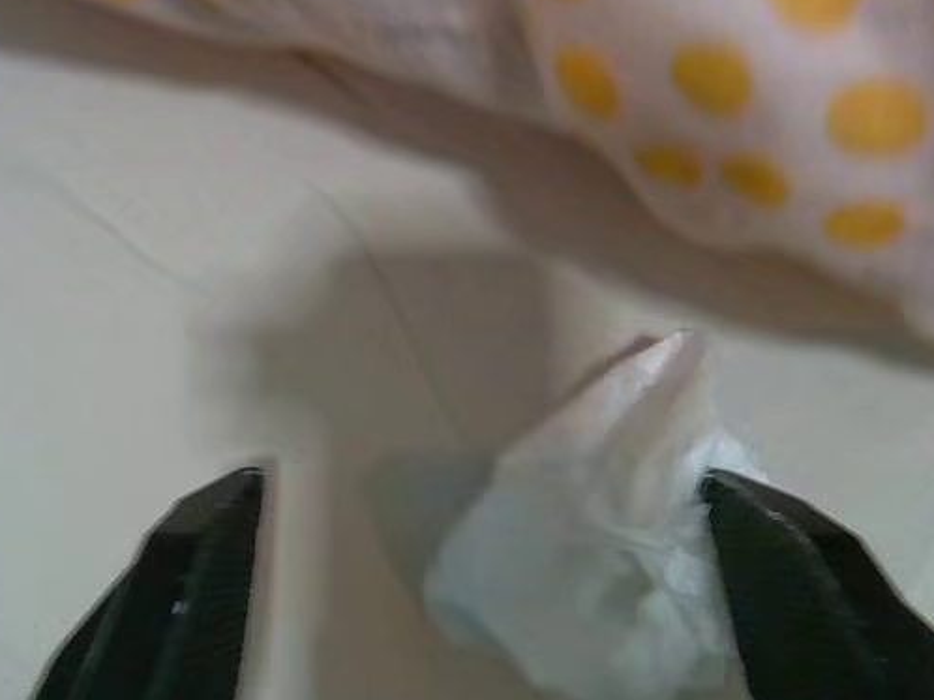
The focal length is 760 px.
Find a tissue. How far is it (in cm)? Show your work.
Pixel: (601, 533)
Opposite edges: (529, 683), (715, 412)
Apparent span = sqrt((715 - 529)**2 + (683 - 412)**2) = 329 px
Real span ~ 4.7 cm
Distance from the camera = focal length * real span / apparent span = 760 * 4.7 / 329 = 10.9 cm
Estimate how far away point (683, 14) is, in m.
0.083
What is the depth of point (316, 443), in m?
0.126
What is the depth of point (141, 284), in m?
0.133
